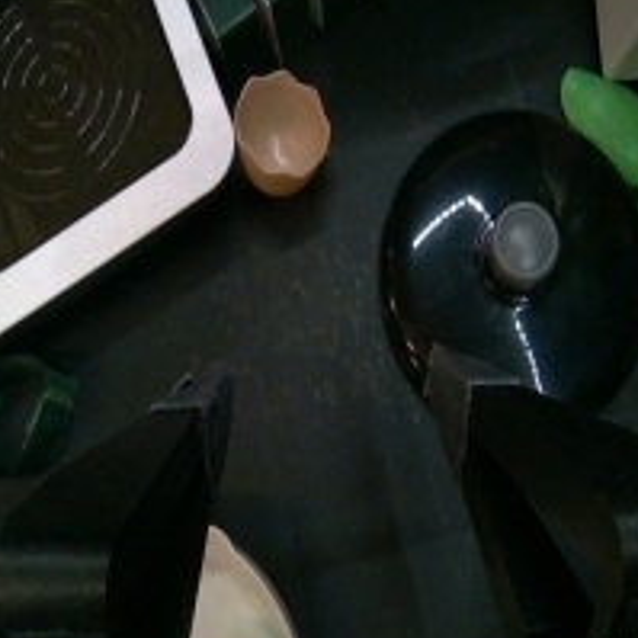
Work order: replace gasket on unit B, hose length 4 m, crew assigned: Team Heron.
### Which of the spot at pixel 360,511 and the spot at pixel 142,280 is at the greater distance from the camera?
the spot at pixel 142,280

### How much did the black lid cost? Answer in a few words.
The photo can't show that.

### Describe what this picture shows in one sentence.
Between two dark gripper fingers is a dark surface holding a glossy black lid with a grey knob, an eggshell-like cup, a white-edged panel with concentric rings, and parts of some green objects.

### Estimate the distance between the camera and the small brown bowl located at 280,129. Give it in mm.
274 mm

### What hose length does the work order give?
The work order gives a hose length of 4 m.

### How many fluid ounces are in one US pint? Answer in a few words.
16 fluid ounces

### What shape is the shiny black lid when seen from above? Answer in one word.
Round

